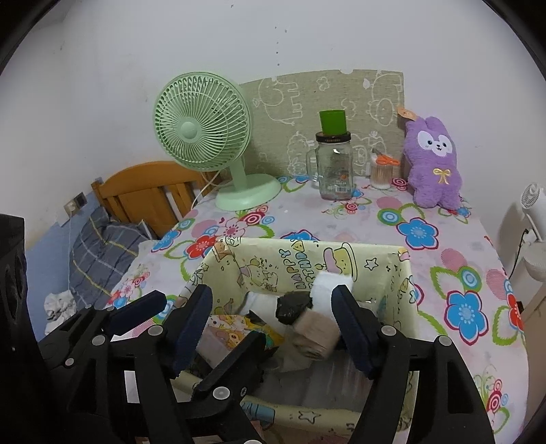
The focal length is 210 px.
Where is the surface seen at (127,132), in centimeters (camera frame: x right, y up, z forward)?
(-59.4, 42.1, 64.2)

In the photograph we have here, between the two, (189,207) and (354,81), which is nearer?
(354,81)

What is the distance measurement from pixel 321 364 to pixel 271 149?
0.531m

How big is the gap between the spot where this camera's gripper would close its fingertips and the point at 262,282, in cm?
11.9

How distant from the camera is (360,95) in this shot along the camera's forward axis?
1.269 feet

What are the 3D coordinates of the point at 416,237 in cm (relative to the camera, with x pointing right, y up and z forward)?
(24.8, -0.6, 29.7)

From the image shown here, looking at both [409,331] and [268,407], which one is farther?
[409,331]

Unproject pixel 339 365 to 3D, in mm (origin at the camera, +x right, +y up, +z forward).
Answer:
(68, -131, 171)

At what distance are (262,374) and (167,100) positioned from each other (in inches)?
18.20

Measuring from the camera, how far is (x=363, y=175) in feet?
1.683

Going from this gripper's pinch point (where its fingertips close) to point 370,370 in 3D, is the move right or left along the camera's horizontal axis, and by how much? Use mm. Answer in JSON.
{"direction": "right", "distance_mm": 36}

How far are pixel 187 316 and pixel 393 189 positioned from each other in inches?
19.74

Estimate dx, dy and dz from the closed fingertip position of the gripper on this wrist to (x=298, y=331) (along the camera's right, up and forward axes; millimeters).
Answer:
(20, -39, 22)

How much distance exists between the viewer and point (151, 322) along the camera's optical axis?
0.871 ft

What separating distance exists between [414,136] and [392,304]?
1.276ft

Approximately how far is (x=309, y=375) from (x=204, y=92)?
430mm

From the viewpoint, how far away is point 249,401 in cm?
9.6

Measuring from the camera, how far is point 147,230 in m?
0.895

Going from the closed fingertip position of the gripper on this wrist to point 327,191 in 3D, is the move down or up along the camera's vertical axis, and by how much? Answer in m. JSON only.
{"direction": "up", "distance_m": 0.126}

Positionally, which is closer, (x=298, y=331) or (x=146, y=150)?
(x=298, y=331)

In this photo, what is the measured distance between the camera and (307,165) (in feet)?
1.785

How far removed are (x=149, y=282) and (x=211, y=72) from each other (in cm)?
39.4

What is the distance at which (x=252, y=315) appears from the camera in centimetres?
19.6

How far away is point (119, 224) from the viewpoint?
89.8 cm

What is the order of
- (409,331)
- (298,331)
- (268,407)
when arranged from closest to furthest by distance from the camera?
(268,407)
(409,331)
(298,331)

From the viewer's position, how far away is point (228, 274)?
0.232 m

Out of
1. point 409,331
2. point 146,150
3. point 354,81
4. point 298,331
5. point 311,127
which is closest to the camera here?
point 409,331
